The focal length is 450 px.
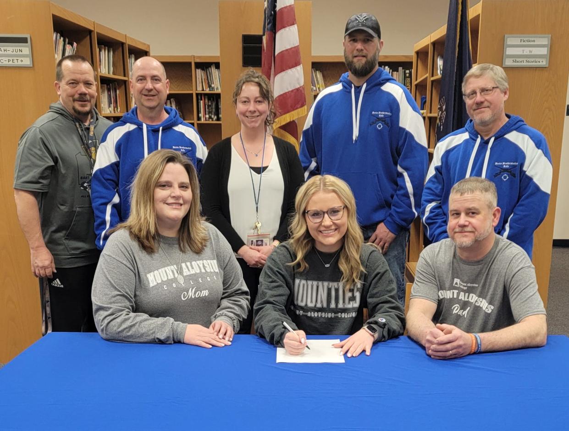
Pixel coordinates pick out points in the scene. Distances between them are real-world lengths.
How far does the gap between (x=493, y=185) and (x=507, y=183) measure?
505 mm

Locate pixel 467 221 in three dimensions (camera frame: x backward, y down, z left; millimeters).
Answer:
(-1668, 22, -679)

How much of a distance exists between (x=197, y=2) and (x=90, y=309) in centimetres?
535

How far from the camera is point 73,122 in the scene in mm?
2439

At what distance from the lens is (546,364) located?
1.40 m

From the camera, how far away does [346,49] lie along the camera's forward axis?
2.48 m

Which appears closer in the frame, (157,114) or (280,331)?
(280,331)

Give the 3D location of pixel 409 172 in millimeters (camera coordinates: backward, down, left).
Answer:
(-2375, -225, -659)

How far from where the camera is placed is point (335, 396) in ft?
4.05

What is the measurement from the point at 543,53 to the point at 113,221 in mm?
2920

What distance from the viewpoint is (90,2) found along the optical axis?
636cm

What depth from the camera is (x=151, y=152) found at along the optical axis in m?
2.25

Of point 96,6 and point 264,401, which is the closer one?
point 264,401

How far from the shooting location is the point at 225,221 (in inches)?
89.0

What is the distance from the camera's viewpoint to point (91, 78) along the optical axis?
2467 millimetres

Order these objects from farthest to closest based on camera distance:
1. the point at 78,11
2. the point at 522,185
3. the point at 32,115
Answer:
1. the point at 78,11
2. the point at 32,115
3. the point at 522,185

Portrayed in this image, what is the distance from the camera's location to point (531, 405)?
1.19 m

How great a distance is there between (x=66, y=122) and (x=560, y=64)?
10.3ft

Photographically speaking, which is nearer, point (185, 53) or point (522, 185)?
point (522, 185)

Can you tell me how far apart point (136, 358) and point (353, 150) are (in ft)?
4.99

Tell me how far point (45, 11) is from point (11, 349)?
2.27 meters

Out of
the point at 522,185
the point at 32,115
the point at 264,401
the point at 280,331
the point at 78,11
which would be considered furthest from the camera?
the point at 78,11

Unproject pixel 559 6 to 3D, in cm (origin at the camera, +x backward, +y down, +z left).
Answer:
(-299, -139, -182)
